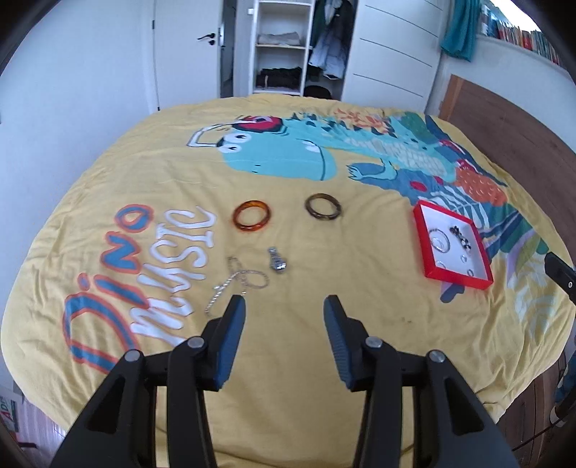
the yellow dinosaur-print bed located at column 288, row 360 z distance from camera (inches) = 10.5
the spot at column 242, row 347 or the small silver charm located at column 277, row 259 nearer camera = spot at column 242, row 347
camera range gap the spot at column 106, row 174 over the spot at column 147, row 196 (inches) = 3.0
Euclidean distance the yellow dinosaur-print bed located at column 288, row 360 to the small silver charm located at column 277, row 259 (inches) = 6.7
sensor-to-spot at column 230, row 117 distance (inches) = 31.9
est. distance the spot at column 111, row 127 to the spot at column 147, row 196 (inches) = 63.7
camera range to the spot at column 428, row 359 (inches) = 2.4
